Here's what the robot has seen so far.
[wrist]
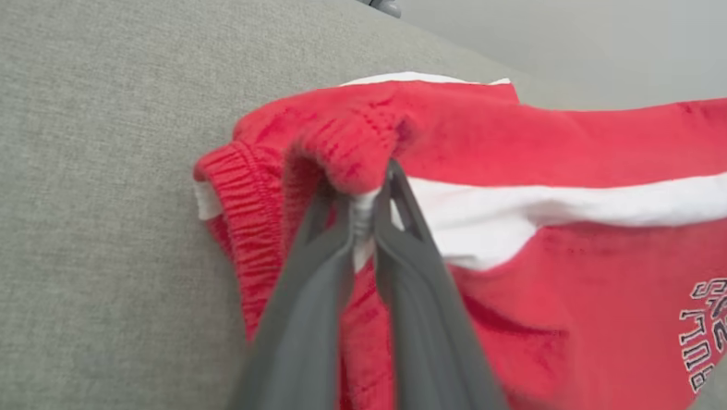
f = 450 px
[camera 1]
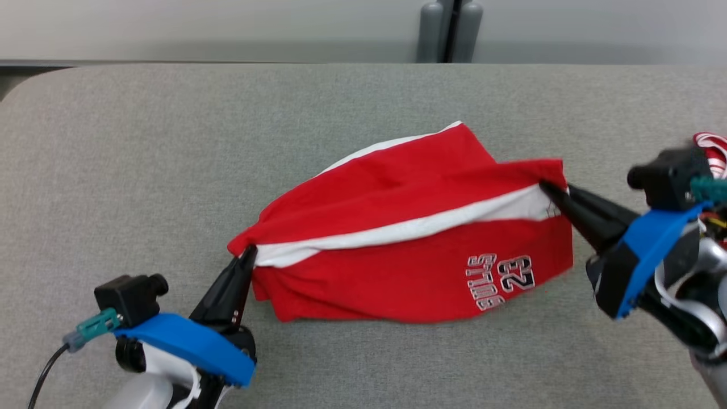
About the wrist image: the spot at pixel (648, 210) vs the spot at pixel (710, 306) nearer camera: The spot at pixel (648, 210).
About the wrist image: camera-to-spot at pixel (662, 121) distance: 201 mm.
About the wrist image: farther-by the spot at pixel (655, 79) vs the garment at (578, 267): 704 mm.
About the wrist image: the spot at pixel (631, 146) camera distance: 183 mm.
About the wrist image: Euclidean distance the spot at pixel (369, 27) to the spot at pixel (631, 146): 237 mm.
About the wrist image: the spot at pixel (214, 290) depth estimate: 182 mm.
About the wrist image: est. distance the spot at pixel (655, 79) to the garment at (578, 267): 918 mm.
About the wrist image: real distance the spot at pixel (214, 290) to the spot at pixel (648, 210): 168 mm.
